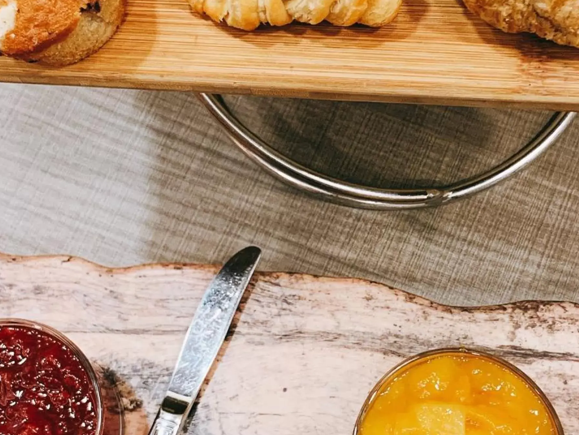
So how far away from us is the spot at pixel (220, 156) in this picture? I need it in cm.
64.7
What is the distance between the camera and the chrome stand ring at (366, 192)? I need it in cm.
61.7
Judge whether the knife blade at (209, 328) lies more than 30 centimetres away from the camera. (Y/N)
Y
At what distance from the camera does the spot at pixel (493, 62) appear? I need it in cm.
54.3
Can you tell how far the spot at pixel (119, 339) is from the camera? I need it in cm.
57.6
